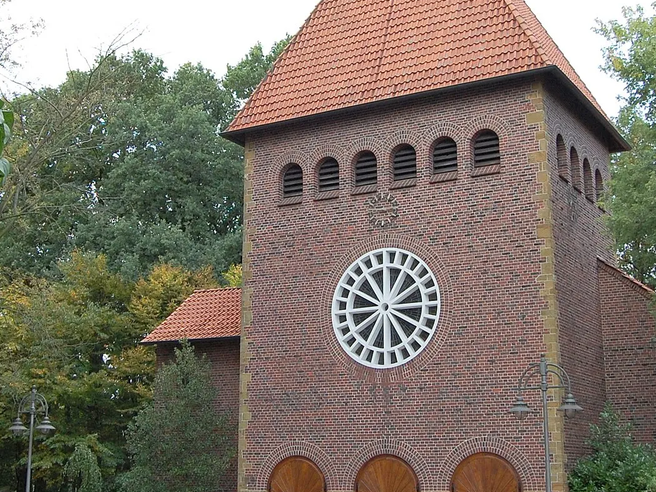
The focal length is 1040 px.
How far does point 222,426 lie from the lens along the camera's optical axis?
21.6 metres

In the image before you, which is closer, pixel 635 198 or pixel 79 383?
pixel 635 198

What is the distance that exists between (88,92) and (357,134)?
745 cm

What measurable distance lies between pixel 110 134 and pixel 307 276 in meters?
21.4

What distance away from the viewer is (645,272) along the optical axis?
22601 millimetres

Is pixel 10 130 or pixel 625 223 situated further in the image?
pixel 625 223

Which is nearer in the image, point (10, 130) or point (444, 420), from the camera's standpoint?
point (10, 130)

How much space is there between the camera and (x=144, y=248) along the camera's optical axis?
120ft

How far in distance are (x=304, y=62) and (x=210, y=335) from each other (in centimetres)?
627

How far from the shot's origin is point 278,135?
21818mm

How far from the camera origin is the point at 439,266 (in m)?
19.3

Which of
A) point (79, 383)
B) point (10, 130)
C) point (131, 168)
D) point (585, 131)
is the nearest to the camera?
point (10, 130)

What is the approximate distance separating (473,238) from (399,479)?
4526 millimetres

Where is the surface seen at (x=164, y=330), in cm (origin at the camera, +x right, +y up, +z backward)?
(-365, -188, -2334)

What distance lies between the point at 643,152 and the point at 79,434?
18482mm

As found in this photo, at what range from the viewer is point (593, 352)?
20393mm

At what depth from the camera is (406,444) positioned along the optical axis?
18884 mm

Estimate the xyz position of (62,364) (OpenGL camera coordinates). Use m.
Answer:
(-7.82, -3.49, -30.82)

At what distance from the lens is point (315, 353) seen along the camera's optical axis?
66.3 feet

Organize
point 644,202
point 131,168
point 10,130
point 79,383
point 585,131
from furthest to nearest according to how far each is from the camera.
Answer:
point 131,168 > point 79,383 > point 585,131 > point 644,202 > point 10,130

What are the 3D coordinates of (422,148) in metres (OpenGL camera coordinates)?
(1.81, 1.88, -19.97)

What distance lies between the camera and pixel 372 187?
20377 millimetres

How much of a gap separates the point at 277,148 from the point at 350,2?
13.5 feet
